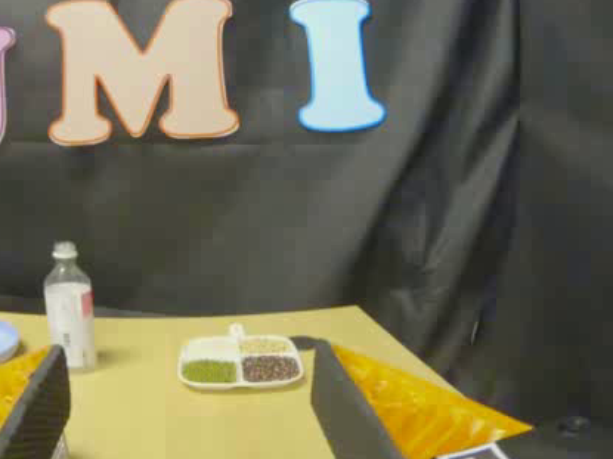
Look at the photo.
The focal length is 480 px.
[request] How far from point <504, 139> is point <263, 77> in mm?
[reply] 509
[request] Checking: how far is point <272, 409> from my camera right now in mm?
[reply] 511
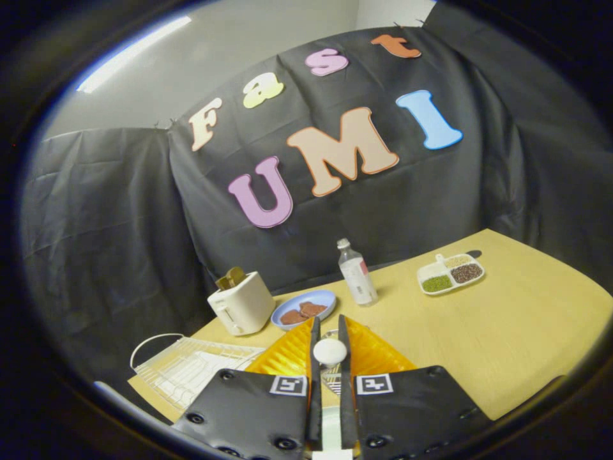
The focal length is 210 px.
[request] How far from point <304, 137> is point <205, 221> in mm?
[reply] 682
[request] Checking: how far is point <304, 137> from my camera right now in mm?
[reply] 784
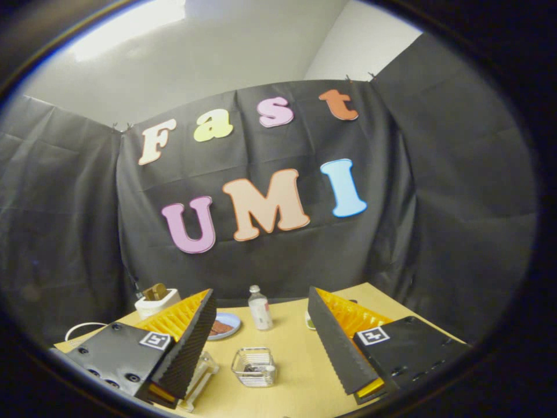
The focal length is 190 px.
[request] How far from point <368, 280> is point <180, 263> in mm?
[reply] 953
[request] Checking: how far is point <341, 199> from my camera right now in mm?
[reply] 848
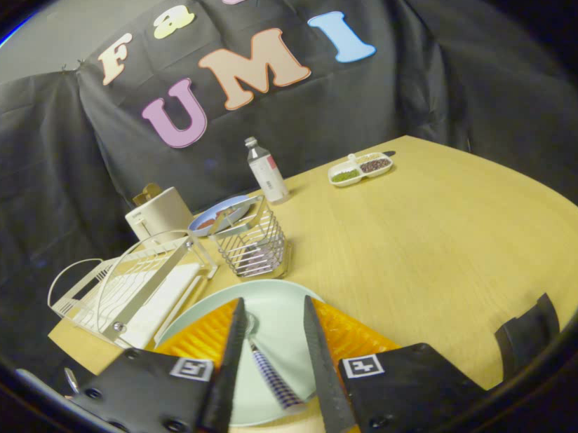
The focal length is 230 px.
[request] How far from point <414, 134> is point <430, 223> in mm?
[reply] 623
[request] Checking: how far is point <415, 348> from my camera right now in mm?
[reply] 68
